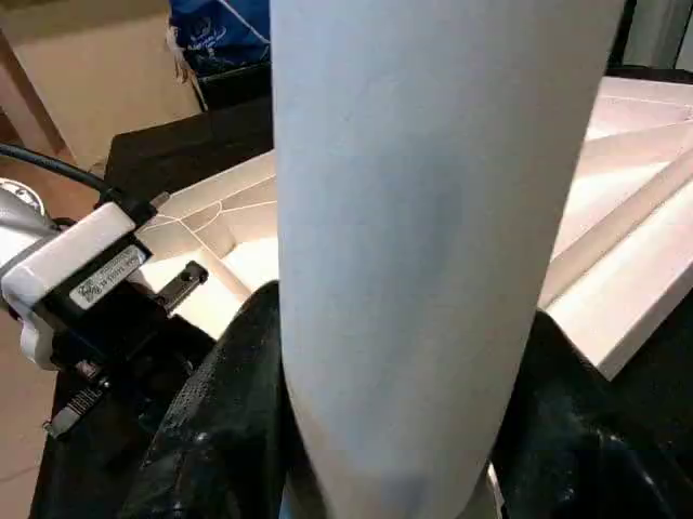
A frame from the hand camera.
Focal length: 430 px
### Checking: how far is the leg at 422,216 from my camera right now? Give it in cm. Digits only.
5.0

### Is the distance from the camera to the surface at 437,300 smaller than the distance from the camera to the surface at 86,357?
Yes.

### When you look at this picture and think about how far things are from the camera, which would you say is nearer, the surface at 61,345 or the surface at 306,454?
surface at 306,454

### In three-dimensional space, how far apart are the surface at 61,345 and the leg at 422,216? Give it in cm. Digits only.
24.1

### Give me the direct distance from the surface at 306,454 to the surface at 437,300. Give it in cm. Digits only.
3.6

